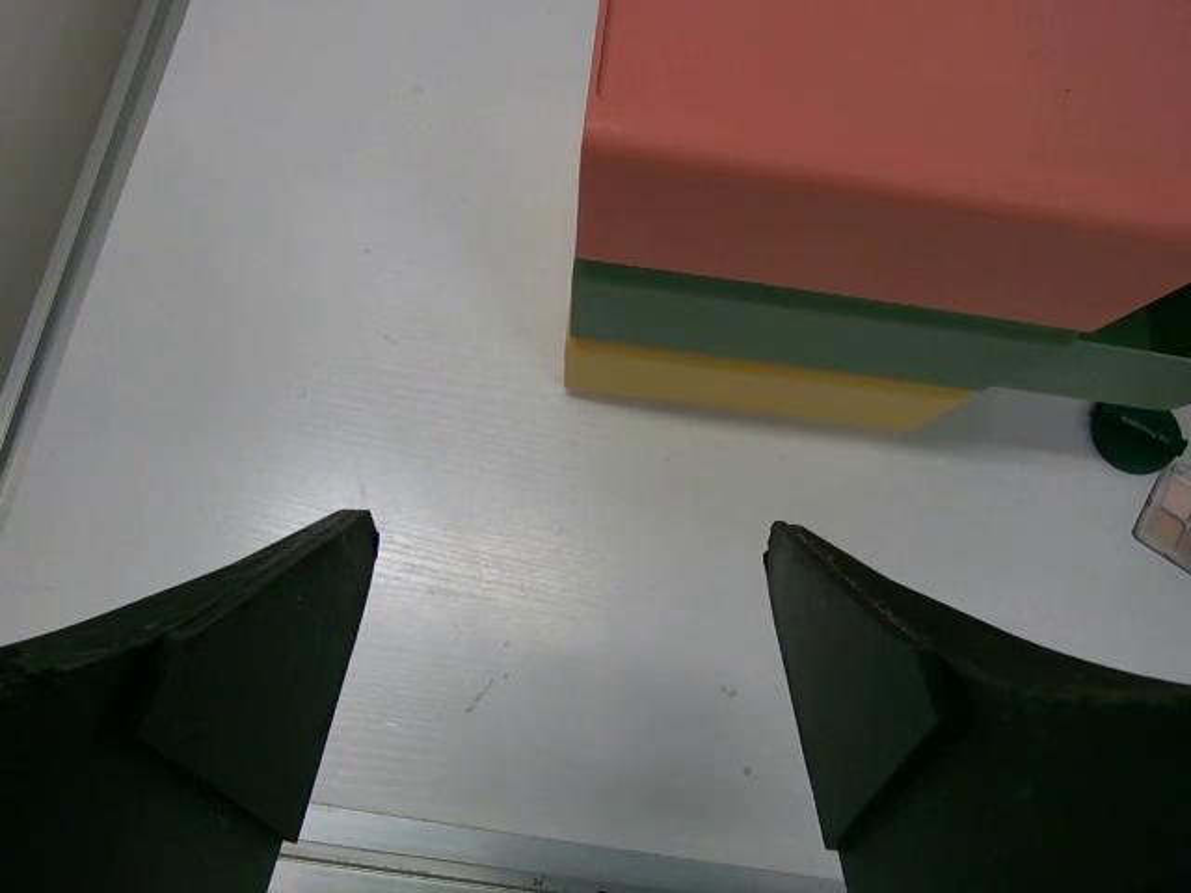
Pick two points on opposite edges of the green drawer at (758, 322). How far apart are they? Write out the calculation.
Actual size ≈ 19.6 cm
Edge pixels: (572, 298), (1040, 360)
Apparent size = sqrt((1040 - 572)^2 + (360 - 298)^2) = 472 px
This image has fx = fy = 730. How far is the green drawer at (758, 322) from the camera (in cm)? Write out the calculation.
Depth = focal length * actual size / apparent size = 730 * 19.6 / 472 = 30.3 cm
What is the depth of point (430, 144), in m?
0.446
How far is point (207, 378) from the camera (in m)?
0.401
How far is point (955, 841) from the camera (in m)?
0.074
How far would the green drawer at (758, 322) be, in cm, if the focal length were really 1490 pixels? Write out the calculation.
Depth = focal length * actual size / apparent size = 1490 * 19.6 / 472 = 61.9 cm
